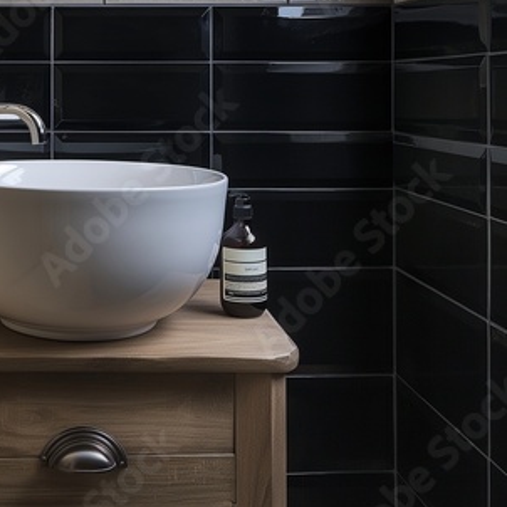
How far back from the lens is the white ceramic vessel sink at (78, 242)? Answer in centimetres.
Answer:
164.9 cm
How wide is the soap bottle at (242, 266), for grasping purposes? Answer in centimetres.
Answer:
6.0 cm
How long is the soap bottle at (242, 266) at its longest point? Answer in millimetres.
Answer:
166 mm
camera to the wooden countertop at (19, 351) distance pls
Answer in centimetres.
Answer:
172.5 cm
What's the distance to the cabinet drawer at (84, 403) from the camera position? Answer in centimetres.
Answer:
173.5 cm
